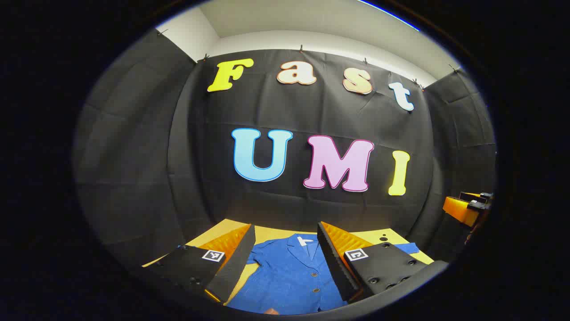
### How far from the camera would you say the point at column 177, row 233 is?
about 698 mm

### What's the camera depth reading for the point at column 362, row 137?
about 659 mm

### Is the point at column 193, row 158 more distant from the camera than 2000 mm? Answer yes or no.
no

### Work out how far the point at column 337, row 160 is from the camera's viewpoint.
about 689 mm

